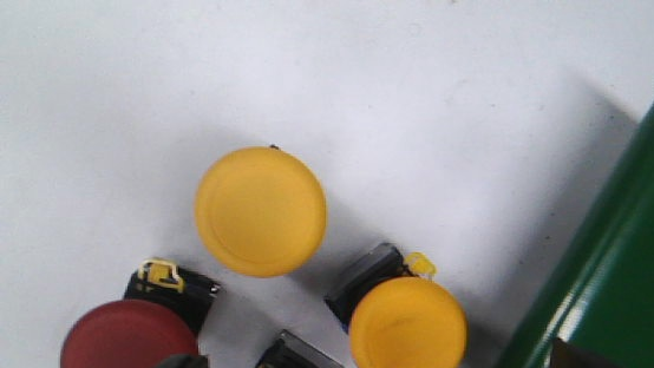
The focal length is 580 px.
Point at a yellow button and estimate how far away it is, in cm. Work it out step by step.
Pixel: (261, 215)
Endpoints: (195, 212), (326, 212)
Size in the image = 326 - 195 = 131 px
Real size ~ 3.8 cm
Distance from the camera = focal length * real size / size in the image = 580 * 3.8 / 131 = 16.8 cm
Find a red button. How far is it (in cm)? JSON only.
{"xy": [122, 339], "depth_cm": 17.0}
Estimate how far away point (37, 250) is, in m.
0.231
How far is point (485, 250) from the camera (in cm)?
26.4
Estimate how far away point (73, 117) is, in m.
0.226
